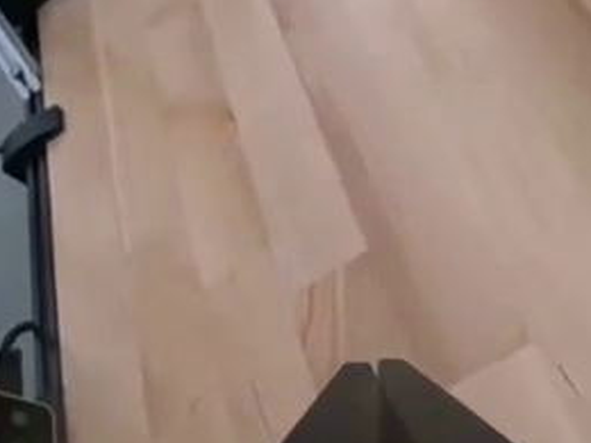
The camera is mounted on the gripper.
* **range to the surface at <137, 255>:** 43.0 cm.
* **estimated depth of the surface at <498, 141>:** 33.2 cm.
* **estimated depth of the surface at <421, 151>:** 35.4 cm.
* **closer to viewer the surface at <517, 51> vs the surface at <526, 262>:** The surface at <526, 262>.
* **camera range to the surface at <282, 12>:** 46.3 cm.
